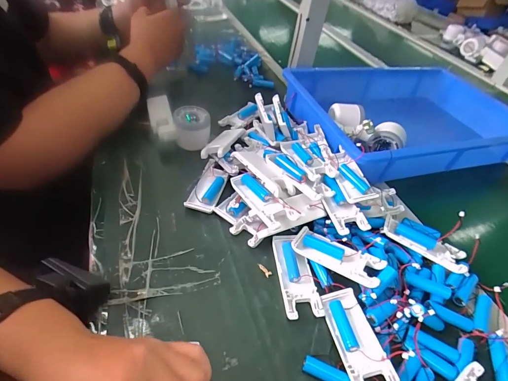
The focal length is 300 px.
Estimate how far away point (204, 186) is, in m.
0.43
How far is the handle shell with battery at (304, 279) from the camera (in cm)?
35.1
